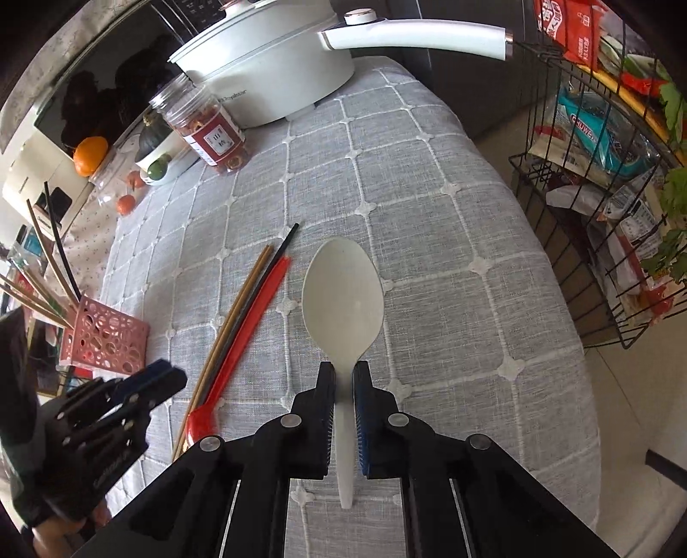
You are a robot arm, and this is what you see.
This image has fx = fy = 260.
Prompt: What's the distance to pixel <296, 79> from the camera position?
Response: 229 mm

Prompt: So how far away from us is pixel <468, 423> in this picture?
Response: 132 mm

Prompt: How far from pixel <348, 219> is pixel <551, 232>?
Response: 279 mm

